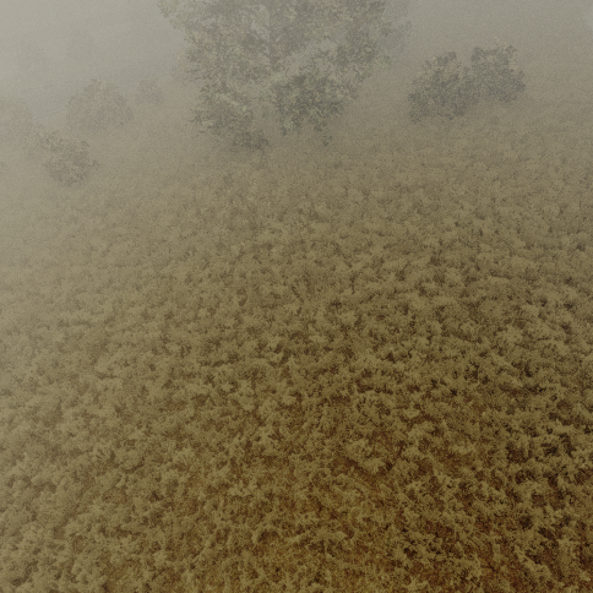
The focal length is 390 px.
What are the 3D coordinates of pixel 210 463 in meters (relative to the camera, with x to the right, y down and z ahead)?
(-2.36, 4.51, 10.66)

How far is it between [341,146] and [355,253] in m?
9.19

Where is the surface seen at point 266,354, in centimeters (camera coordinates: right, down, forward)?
(-101, 190, 1294)

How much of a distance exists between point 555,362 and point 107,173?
950 inches

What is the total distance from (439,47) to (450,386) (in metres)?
34.6

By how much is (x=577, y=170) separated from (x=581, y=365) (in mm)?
11681

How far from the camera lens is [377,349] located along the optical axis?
12960mm

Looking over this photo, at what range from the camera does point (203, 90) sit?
63.7 feet

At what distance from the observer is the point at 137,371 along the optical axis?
1274 cm

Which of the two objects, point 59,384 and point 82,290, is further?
point 82,290

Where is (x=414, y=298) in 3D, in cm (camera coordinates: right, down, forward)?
(414, 4, 1401)

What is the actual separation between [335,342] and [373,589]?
648 cm

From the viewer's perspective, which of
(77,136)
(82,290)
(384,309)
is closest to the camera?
(384,309)

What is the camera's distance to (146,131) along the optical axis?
87.5 feet

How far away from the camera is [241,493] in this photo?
9.96 m

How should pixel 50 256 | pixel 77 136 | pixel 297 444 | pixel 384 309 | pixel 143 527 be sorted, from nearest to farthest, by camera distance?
pixel 143 527
pixel 297 444
pixel 384 309
pixel 50 256
pixel 77 136

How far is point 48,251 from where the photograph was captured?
17877 mm

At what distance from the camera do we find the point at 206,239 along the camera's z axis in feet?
58.3

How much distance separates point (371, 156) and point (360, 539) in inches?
719

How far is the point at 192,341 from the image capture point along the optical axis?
13.3 m

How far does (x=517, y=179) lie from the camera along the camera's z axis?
61.6ft

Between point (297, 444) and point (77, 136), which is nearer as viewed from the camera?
point (297, 444)

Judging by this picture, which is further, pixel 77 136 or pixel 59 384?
pixel 77 136
